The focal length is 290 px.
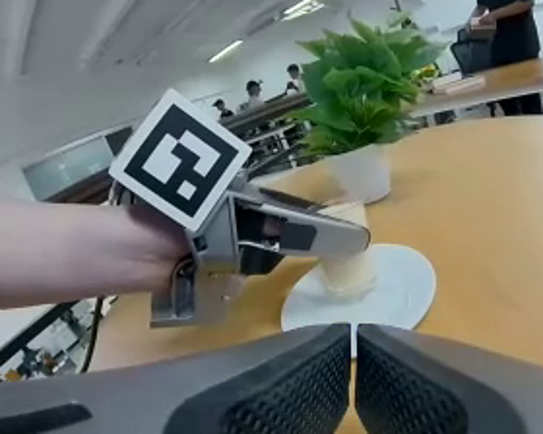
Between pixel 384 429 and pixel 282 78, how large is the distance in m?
6.03

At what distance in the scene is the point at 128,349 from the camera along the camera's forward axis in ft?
1.35

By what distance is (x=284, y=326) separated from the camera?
11.26 inches

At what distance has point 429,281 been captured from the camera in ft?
0.78

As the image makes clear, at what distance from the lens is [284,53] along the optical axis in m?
5.37

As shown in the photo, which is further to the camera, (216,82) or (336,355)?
(216,82)

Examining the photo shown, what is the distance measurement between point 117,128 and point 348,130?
6.34 metres

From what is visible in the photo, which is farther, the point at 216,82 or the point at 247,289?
the point at 216,82

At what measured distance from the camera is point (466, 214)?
31.1 centimetres

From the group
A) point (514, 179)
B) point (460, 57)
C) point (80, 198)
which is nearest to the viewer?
point (514, 179)

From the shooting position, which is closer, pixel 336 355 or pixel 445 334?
pixel 336 355

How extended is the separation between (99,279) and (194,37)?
6402 mm

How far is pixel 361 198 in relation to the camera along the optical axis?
467 mm

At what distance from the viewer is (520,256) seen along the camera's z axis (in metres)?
0.21

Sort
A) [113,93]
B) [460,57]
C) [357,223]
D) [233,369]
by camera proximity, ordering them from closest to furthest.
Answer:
1. [233,369]
2. [357,223]
3. [460,57]
4. [113,93]

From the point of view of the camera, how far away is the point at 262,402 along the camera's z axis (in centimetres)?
7.1

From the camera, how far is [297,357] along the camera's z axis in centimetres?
8.6

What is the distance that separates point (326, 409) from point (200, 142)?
0.521 ft

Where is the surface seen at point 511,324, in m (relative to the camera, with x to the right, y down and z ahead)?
(0.169, 0.086, 0.165)

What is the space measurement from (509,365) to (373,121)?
40.0 cm

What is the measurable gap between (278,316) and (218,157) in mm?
199

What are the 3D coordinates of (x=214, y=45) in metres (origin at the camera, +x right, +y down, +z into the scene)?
(-1.351, -3.533, 5.736)

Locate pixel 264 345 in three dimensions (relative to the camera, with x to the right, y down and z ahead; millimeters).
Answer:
(-3, 41, 93)
